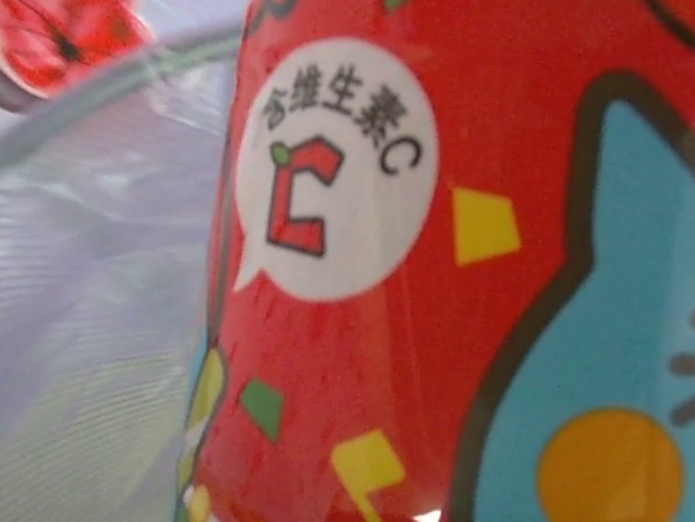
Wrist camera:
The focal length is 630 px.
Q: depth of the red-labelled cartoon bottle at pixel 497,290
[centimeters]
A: By my estimate, the red-labelled cartoon bottle at pixel 497,290 is 5.1 centimetres from the camera.
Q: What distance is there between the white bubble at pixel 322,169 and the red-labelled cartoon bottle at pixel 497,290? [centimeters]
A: The red-labelled cartoon bottle at pixel 497,290 lies at a distance from the white bubble at pixel 322,169 of about 1.9 centimetres.
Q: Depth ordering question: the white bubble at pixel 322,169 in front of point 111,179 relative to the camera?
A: Yes.
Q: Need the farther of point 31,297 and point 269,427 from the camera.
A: Of point 31,297 and point 269,427, the camera is farther from point 31,297.
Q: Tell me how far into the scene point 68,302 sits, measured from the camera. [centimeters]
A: From the viewpoint of this photo, point 68,302 is 17.4 centimetres away.
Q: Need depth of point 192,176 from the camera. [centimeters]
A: Point 192,176 lies at roughly 20.3 centimetres from the camera.
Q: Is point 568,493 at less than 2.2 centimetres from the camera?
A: No.
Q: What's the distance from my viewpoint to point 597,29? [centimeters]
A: The distance from the camera to point 597,29 is 5.1 centimetres.
